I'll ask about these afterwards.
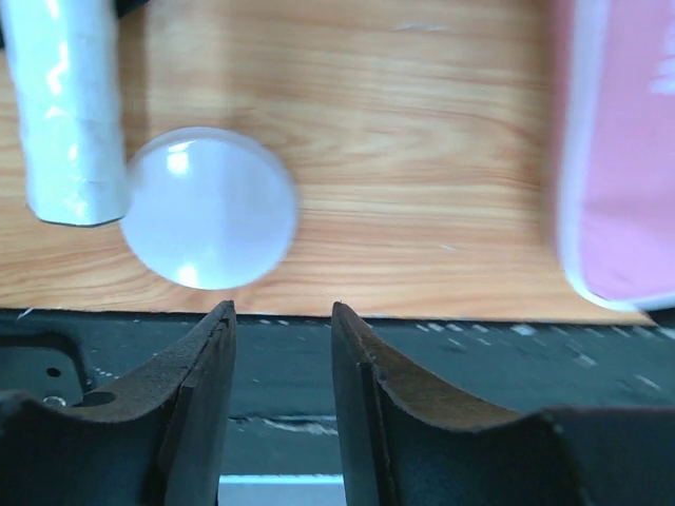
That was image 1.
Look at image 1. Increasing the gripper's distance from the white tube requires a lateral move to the right.
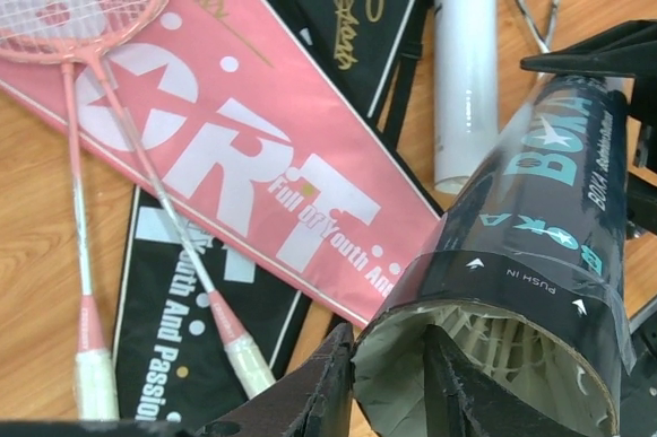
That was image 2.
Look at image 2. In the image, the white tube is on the right.
